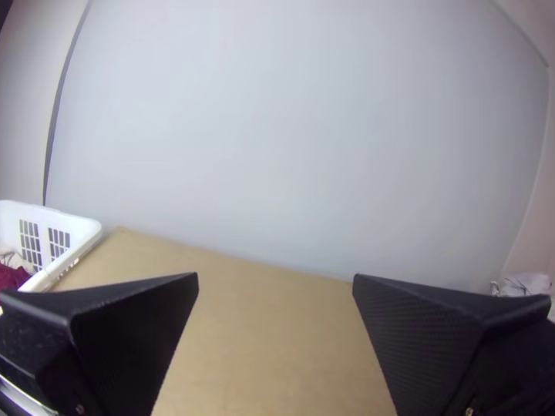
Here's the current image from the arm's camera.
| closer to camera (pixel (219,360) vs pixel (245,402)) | Pixel (245,402). |
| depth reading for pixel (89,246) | 0.42 meters. |
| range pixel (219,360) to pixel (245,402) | 0.07 meters. |
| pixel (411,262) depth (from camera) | 0.74 meters. |
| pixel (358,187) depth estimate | 0.68 meters. |
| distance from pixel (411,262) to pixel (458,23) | 0.82 meters. |
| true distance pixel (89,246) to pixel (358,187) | 0.65 meters. |
